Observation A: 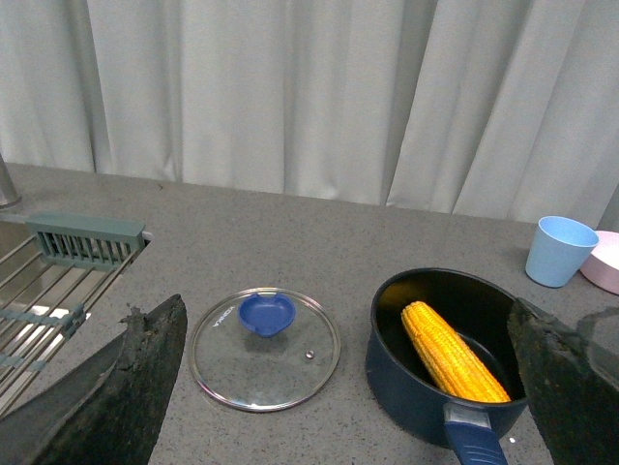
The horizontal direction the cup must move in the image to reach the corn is left.
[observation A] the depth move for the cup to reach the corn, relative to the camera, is closer
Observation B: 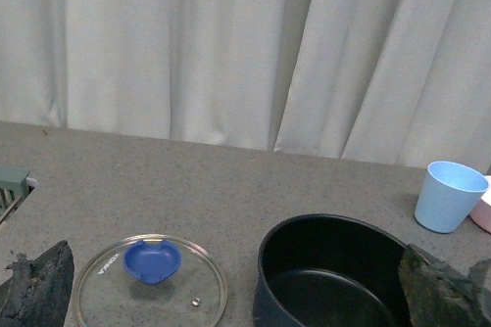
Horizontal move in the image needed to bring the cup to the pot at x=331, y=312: left.
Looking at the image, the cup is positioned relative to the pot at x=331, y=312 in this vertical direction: up.
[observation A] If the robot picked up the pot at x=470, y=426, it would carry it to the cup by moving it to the right in the frame.
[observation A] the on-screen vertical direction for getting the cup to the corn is down
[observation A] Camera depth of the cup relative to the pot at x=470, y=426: farther.
